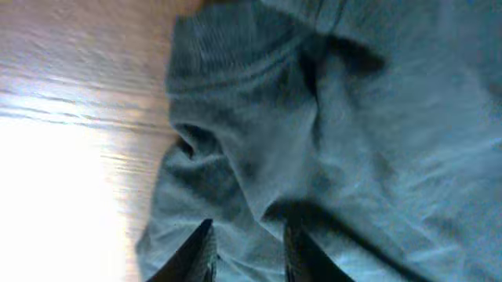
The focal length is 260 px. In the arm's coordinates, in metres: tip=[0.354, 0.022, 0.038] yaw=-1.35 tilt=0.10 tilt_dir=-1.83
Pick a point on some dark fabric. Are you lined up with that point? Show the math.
Dark fabric: at (353, 133)
Spot straight below the gripper: (242, 164)
Error right in the picture ≈ 0.058 m
Error up in the picture ≈ 0.016 m
Picture right, in the arm's axes = (cos(yaw), sin(yaw)) = (cos(-1.35), sin(-1.35)) = (0.219, -0.976)
Picture up, in the arm's axes = (-sin(yaw), cos(yaw)) = (0.976, 0.219)
Move = error right · picture right + error up · picture up = 0.058 · (0.219, -0.976) + 0.016 · (0.976, 0.219) = (0.028, -0.053) m
New position = tip + move = (0.354, 0.022) + (0.028, -0.053) = (0.382, -0.031) m
Length of the move = √(0.028² + (-0.053)²) = 0.060 m
Lined up (within 0.02 m)? 0.060 ≥ 0.02, so no
